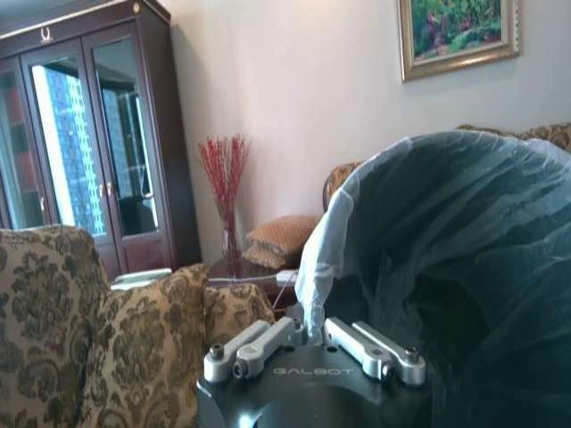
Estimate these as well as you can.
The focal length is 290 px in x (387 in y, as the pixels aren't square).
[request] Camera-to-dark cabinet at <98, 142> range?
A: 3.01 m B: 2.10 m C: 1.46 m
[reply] B
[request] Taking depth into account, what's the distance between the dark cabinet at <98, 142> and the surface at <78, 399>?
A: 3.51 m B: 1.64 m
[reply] B
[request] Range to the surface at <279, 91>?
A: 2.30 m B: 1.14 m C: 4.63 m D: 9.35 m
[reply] A
